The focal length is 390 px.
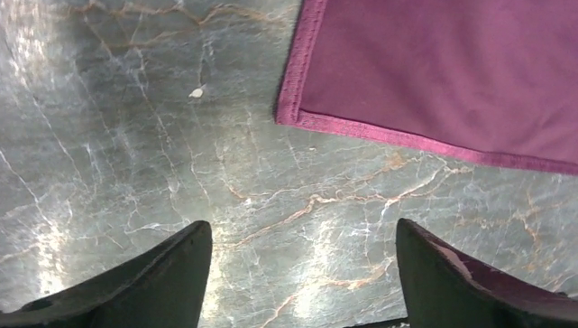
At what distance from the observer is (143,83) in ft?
0.47

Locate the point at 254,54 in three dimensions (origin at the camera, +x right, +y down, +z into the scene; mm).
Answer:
(-13, -41, 150)

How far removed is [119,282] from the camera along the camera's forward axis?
8.9 centimetres

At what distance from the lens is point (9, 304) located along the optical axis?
0.566 feet

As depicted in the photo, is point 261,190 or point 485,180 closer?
point 261,190

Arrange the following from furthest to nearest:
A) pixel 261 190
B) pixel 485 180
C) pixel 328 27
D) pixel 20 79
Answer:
pixel 485 180 > pixel 261 190 > pixel 328 27 > pixel 20 79

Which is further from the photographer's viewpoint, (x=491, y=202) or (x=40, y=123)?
(x=491, y=202)

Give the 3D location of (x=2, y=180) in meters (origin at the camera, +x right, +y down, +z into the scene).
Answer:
(-0.104, 0.006, 0.144)

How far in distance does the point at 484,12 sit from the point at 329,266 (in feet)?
0.51

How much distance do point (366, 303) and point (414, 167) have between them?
0.359ft

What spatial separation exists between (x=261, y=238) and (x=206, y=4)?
0.11 metres

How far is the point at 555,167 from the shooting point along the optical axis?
249 mm

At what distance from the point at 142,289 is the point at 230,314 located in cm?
14.5

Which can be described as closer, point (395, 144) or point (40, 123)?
point (40, 123)

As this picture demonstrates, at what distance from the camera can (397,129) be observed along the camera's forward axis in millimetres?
189

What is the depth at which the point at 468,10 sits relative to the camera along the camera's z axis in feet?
0.55

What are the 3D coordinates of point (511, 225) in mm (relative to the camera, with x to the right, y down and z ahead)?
(161, 44, 272)

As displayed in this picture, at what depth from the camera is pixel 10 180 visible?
0.14 m

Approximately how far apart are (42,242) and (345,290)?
0.17 meters

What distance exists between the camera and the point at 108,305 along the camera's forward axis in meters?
0.08

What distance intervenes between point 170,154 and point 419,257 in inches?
4.05

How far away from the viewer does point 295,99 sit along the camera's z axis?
0.16m

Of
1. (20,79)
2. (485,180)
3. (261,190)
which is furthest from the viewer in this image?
(485,180)
